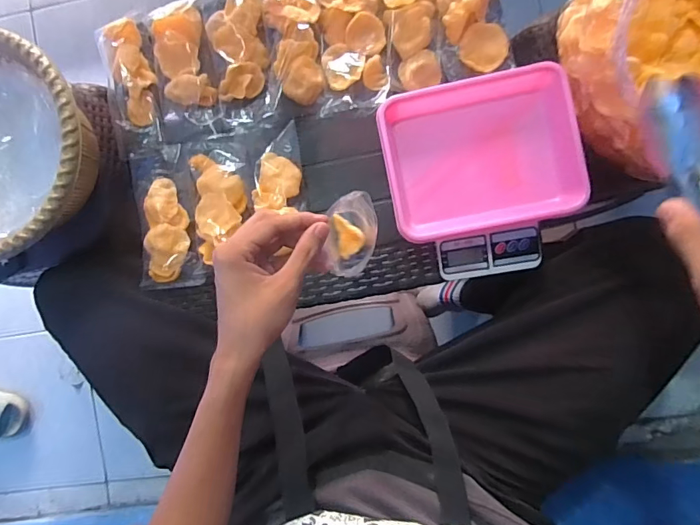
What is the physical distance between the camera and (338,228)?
563mm

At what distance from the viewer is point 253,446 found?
494mm

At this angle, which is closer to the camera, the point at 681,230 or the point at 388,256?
the point at 681,230

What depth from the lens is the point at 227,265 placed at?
35.2 cm

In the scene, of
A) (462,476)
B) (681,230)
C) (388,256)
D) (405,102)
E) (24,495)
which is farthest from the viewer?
(24,495)

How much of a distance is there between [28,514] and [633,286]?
1452 millimetres

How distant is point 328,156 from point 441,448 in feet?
1.288

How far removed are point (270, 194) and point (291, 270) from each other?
26.1cm

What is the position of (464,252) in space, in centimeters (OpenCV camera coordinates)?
(15.0, -1.3, 60.9)

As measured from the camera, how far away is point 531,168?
1.896ft

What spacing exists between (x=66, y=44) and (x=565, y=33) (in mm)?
1177

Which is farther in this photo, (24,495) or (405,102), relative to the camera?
(24,495)

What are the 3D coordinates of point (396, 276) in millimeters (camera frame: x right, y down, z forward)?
(63, 20, 629)

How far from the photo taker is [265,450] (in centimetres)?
48.9

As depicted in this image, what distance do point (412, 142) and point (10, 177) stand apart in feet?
1.703

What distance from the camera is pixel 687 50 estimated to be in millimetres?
499

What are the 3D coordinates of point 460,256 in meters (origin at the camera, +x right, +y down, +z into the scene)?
(0.145, -0.008, 0.609)

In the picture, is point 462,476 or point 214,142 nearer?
point 462,476

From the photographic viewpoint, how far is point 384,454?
46.4 centimetres

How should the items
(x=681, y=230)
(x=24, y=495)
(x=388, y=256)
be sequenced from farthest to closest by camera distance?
1. (x=24, y=495)
2. (x=388, y=256)
3. (x=681, y=230)

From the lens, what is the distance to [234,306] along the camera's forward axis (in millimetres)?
351

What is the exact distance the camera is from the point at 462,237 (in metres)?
0.591

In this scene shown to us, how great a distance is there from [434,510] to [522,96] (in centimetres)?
47.6
